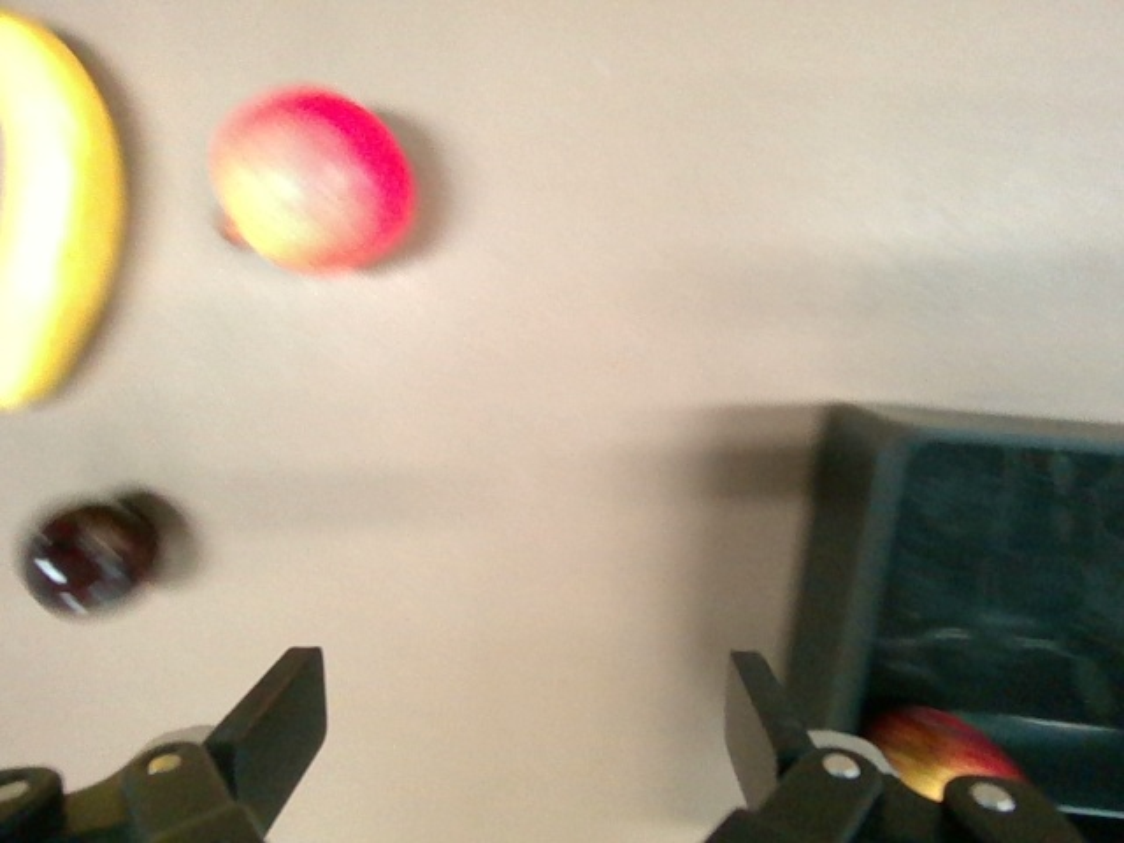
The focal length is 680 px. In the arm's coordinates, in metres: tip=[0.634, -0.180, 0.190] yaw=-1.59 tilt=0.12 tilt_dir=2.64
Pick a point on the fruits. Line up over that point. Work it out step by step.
Fruits: at (942, 750)
Going straight down, the gripper lands at: (568, 477)
Gap right in the picture ≈ 0.179 m
Gap up in the picture ≈ -0.124 m
Picture right, in the arm's axes = (cos(yaw), sin(yaw)) = (cos(-1.59), sin(-1.59)) = (-0.019, -1.000)
Picture up, in the arm's axes = (-sin(yaw), cos(yaw)) = (1.000, -0.019)
Move = gap right · picture right + gap up · picture up = 0.179 · (-0.019, -1.000) + (-0.124) · (1.000, -0.019) = (-0.127, -0.177) m
Goal = tip + move = (0.634, -0.180) + (-0.127, -0.177) = (0.507, -0.357) m
Length of the move = √((-0.127)² + (-0.177)²) = 0.218 m
Lined up before moving (within 0.02 m)? 0.218 ≥ 0.02, so no
